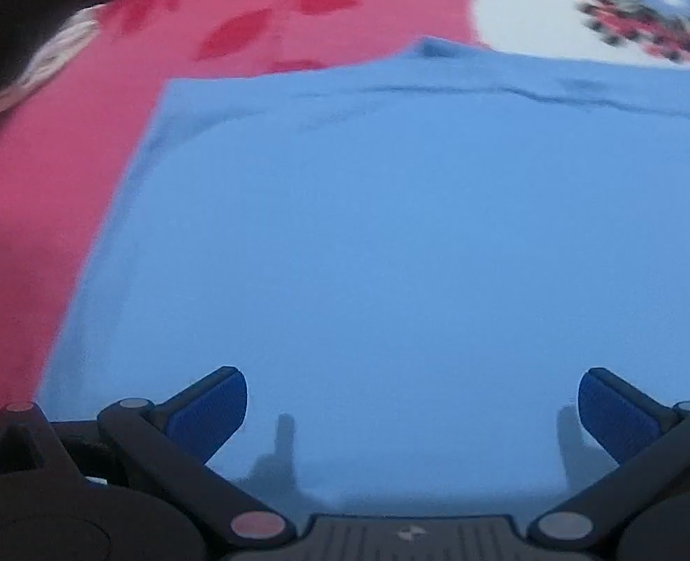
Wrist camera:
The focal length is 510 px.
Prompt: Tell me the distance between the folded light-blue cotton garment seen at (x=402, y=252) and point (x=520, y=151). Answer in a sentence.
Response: The direct distance between the folded light-blue cotton garment seen at (x=402, y=252) and point (x=520, y=151) works out to 2.9 inches.

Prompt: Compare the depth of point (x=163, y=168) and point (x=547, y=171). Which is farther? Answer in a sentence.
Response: Between point (x=547, y=171) and point (x=163, y=168), the one that lies farther from the camera is point (x=163, y=168).

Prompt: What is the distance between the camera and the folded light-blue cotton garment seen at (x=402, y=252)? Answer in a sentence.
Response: Looking through the camera, the folded light-blue cotton garment seen at (x=402, y=252) is about 8.9 inches away.

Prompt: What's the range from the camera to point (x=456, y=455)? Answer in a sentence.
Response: Measured from the camera, point (x=456, y=455) is 7.3 inches away.

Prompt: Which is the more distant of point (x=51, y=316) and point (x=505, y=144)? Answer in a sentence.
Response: Of the two, point (x=51, y=316) and point (x=505, y=144), the farther is point (x=51, y=316).

